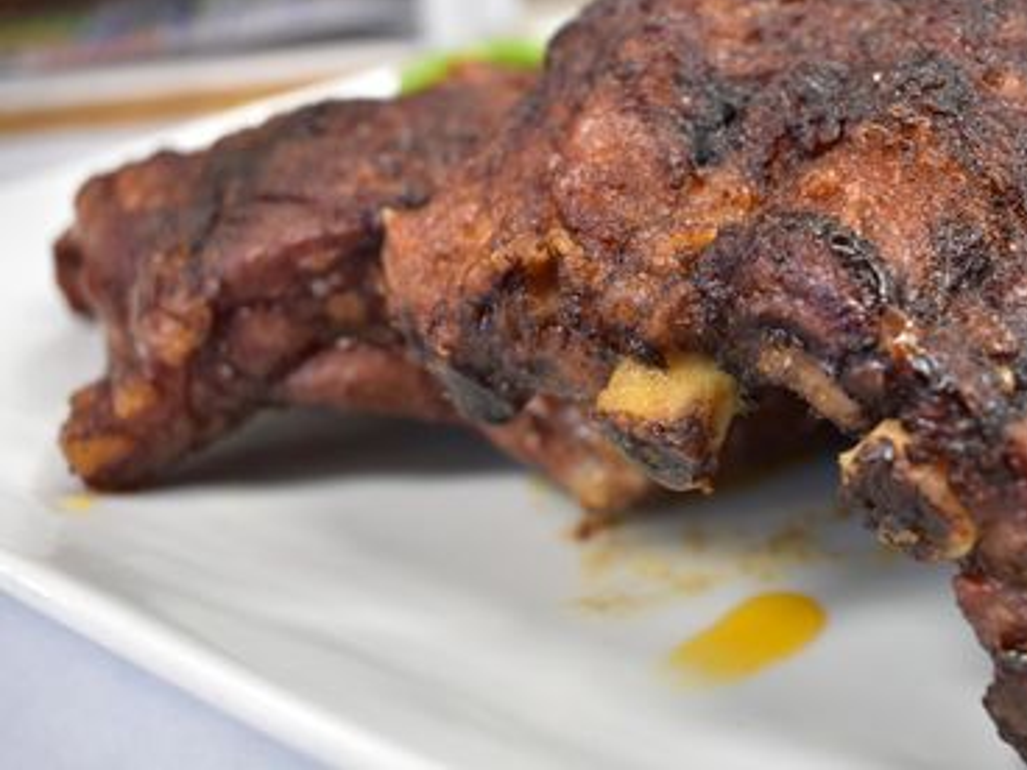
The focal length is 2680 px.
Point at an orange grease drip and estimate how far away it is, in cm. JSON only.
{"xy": [749, 640], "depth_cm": 46.0}
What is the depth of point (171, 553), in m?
0.475
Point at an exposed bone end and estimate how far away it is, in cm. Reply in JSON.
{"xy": [671, 417], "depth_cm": 41.9}
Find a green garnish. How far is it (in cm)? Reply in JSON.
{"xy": [470, 54], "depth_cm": 73.7}
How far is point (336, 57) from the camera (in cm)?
94.3
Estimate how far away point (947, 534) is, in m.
0.394
